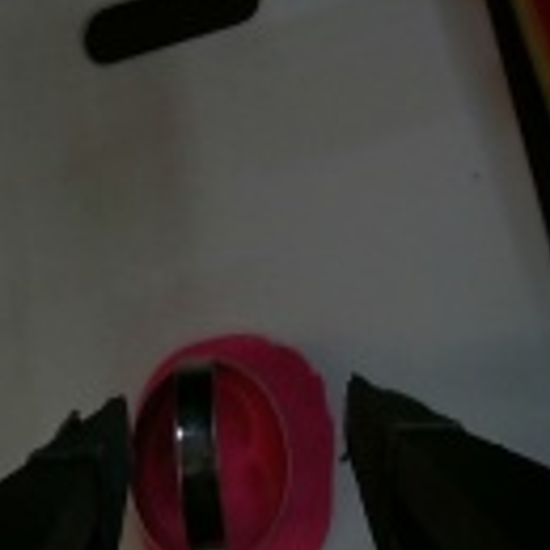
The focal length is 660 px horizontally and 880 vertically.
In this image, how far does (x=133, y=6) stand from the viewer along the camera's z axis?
0.981 feet

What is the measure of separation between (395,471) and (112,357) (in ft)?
0.565

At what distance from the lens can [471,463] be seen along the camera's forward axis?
4.08 inches

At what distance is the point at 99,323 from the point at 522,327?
0.567 feet

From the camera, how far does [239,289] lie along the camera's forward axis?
275 mm

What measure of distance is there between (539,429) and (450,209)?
0.247ft

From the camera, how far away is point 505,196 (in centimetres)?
29.1

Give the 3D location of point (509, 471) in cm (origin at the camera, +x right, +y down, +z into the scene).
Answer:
(3.4, 2.2, 10.0)

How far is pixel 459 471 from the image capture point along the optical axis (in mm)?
101

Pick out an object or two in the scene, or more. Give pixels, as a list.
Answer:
- cutter (217, 467)

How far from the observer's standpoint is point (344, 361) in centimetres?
27.2

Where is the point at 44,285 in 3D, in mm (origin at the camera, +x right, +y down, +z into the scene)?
(-97, 3, 272)

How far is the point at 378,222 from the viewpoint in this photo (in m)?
0.285

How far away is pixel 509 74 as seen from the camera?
0.302 metres

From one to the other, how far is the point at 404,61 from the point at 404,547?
0.211 metres
